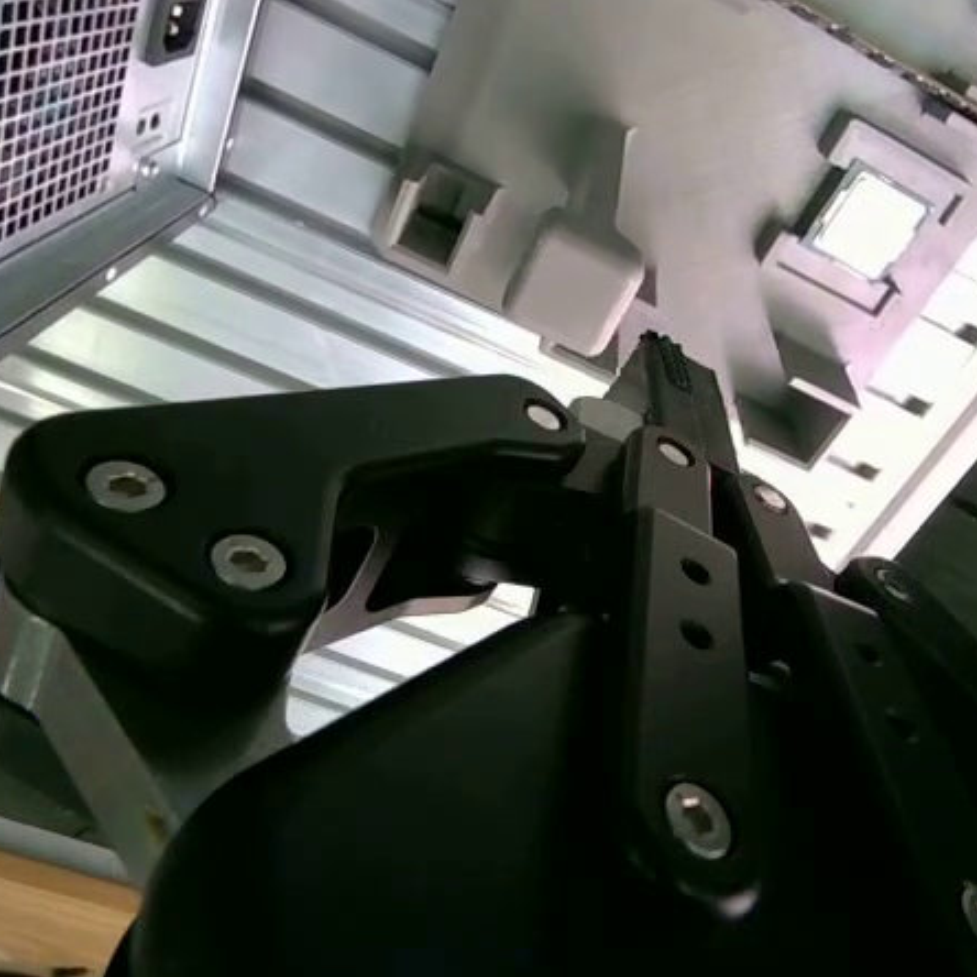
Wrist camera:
> Do you know how wide the cpu is (centimeters)? A rough figure will do.
4cm
> how far away is the tray from the camera in this shot
[centimeters] A rough figure will do.
32cm
> Estimate how far from the lens the cpu is. [centimeters] A rough figure will do.
33cm
